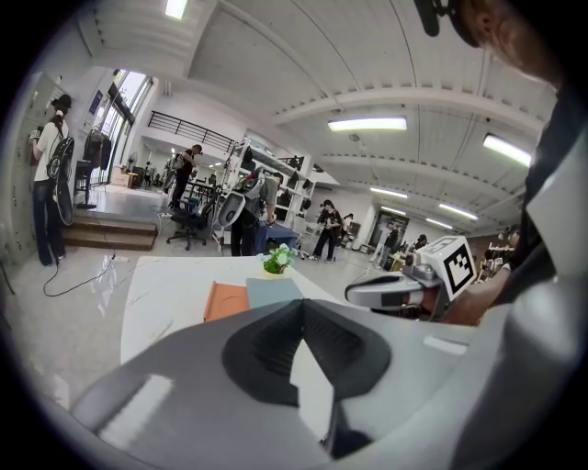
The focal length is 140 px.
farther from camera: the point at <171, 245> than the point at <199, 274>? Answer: Yes
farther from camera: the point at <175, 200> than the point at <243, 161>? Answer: Yes
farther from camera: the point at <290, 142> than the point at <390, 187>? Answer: No
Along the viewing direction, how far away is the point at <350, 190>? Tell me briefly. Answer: About 5.46 metres from the camera.
